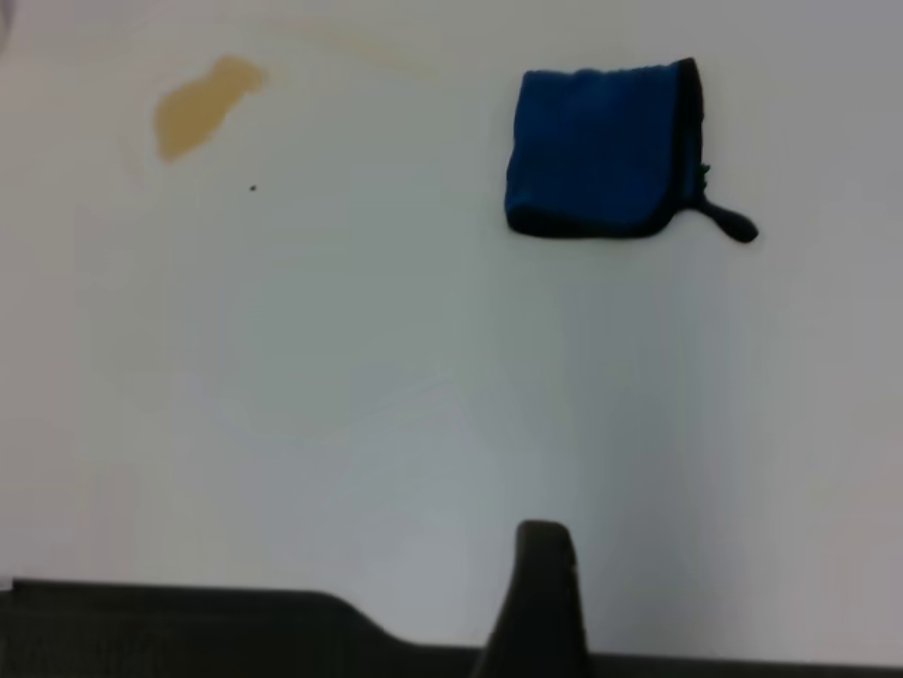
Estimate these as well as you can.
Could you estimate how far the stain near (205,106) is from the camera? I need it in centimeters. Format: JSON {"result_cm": 58.2}
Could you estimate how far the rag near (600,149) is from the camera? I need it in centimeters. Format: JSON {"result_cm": 54.1}
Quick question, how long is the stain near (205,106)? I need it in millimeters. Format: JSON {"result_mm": 84}
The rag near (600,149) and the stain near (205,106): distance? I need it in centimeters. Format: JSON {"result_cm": 26.5}
